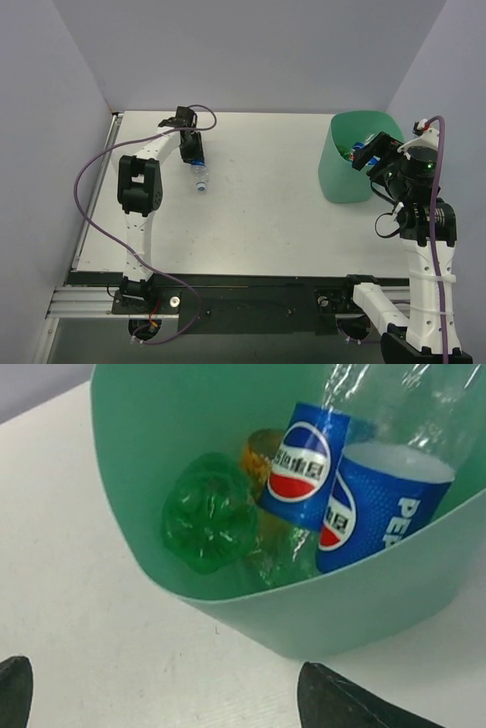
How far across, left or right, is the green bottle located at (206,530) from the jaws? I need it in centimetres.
2.2 cm right
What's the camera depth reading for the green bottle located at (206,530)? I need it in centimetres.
30.0 cm
